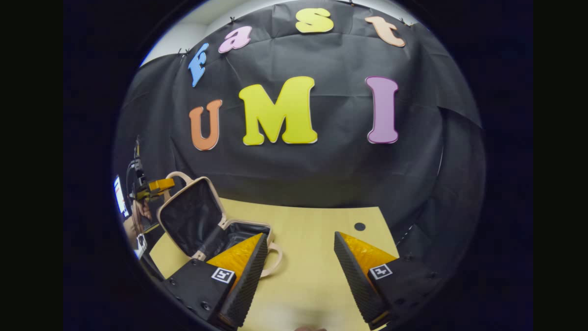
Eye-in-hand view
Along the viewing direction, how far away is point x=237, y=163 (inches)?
Around 30.3 in.
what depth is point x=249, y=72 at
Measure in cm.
59.1 cm.
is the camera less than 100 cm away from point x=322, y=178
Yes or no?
Yes
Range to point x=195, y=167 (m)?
Point x=195, y=167 sits about 0.866 m away.
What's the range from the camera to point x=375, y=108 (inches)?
Its depth is about 20.2 in.
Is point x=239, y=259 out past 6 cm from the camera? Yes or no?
Yes
